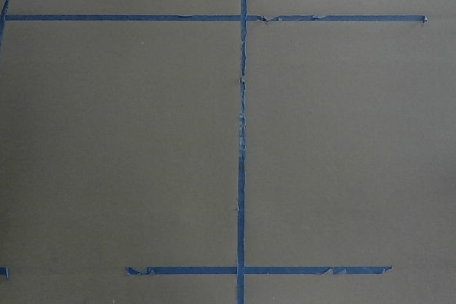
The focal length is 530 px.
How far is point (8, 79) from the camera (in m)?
0.855
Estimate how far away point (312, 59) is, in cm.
87.2
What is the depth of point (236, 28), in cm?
88.8
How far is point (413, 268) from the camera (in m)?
0.760
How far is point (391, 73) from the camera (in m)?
0.862
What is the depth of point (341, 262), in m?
0.763
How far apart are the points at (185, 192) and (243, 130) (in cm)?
12.7
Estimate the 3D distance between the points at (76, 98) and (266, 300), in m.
0.423
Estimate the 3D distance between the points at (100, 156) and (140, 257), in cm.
16.3
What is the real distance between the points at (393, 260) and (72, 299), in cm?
45.4
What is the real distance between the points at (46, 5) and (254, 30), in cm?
35.3
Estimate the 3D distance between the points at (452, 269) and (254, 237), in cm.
28.5
